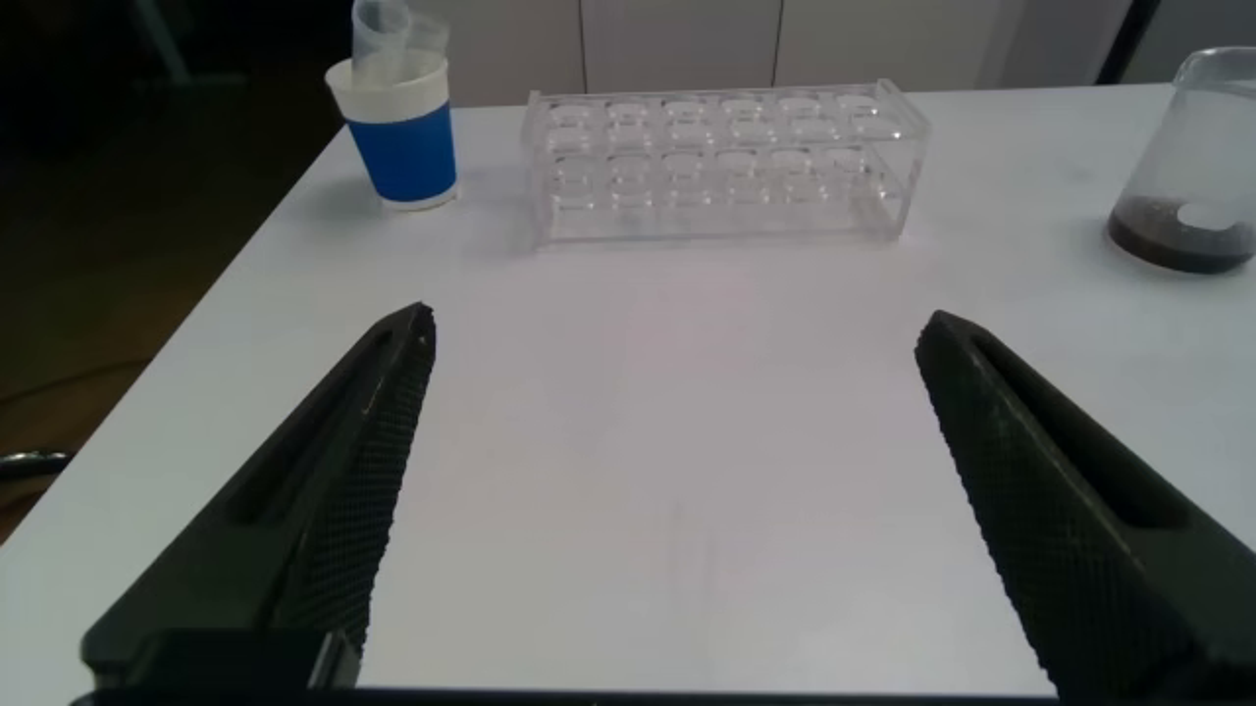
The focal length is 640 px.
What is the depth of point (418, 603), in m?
0.238
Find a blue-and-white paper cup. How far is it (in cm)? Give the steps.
Location: (395, 114)
Opposite edges: (353, 137), (451, 128)
Size in the image = √((451 − 353)² + (137 − 128)²) = 98 px
Actual size ≈ 6.4 cm
Distance = focal length × actual size ÷ size in the image = 640 × 6.4 ÷ 98 = 41.8 cm
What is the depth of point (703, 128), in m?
0.385
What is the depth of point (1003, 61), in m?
1.058
